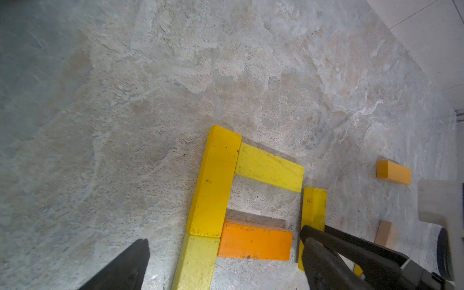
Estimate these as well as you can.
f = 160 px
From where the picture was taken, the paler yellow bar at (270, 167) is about 16.5 cm away.
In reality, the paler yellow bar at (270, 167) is 2.8 cm wide.
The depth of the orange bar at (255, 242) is 15.3 cm.
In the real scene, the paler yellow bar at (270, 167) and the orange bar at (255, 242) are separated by 6.9 cm, point to point.
